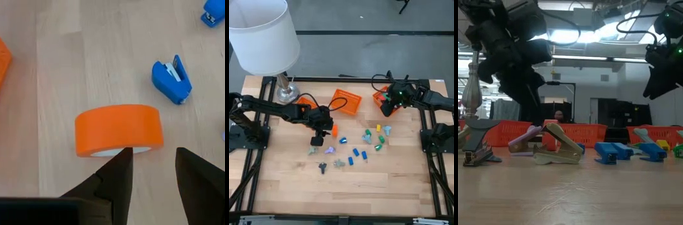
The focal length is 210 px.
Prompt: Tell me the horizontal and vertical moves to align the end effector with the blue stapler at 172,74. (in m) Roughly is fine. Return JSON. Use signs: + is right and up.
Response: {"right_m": 0.02, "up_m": 0.03}

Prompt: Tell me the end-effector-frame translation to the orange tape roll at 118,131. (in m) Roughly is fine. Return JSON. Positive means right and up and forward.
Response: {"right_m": -0.02, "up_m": 0.01, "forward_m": 0.02}

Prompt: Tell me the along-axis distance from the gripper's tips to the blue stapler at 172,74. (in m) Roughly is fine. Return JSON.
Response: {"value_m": 0.08}

